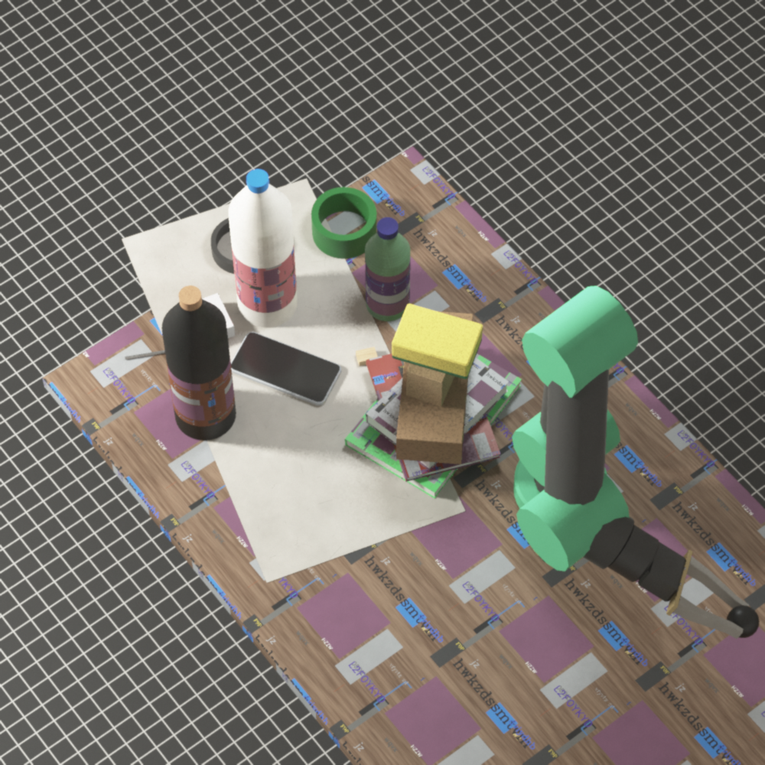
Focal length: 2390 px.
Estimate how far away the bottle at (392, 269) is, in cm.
342.2
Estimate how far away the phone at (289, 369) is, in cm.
353.8
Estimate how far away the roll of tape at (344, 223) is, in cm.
366.9
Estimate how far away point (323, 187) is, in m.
4.544
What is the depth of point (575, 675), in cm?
322.0
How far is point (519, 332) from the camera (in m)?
3.502
